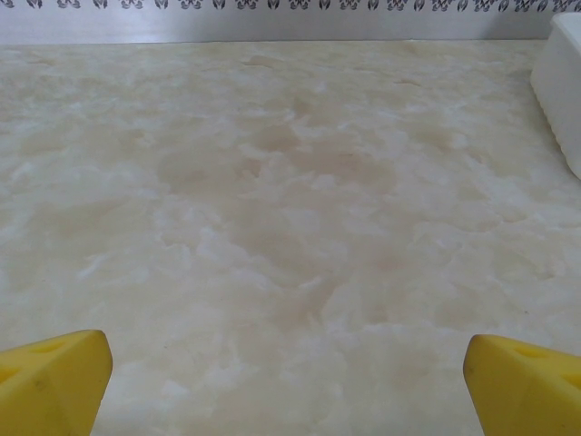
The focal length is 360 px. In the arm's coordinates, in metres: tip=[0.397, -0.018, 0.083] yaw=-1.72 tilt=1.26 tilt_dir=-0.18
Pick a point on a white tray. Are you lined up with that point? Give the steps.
White tray: at (565, 91)
Going straight down, the gripper lands at: (271, 431)
Offset right in the picture ≈ 0.237 m
Offset up in the picture ≈ 0.250 m
Picture right, in the arm's axes = (cos(yaw), sin(yaw)) = (cos(-1.72), sin(-1.72)) = (-0.149, -0.989)
Picture up, in the arm's axes = (-sin(yaw), cos(yaw)) = (0.989, -0.149)
Move = offset right × picture right + offset up × picture up = 0.237 × (-0.149, -0.989) + 0.250 × (0.989, -0.149) = (0.212, -0.272) m
Target = tip + move = (0.397, -0.018) + (0.212, -0.272) = (0.609, -0.290) m
Length of the move = √(0.212² + (-0.272)²) = 0.345 m
Lined up (within 0.02 m)? 0.345 ≥ 0.02, so no
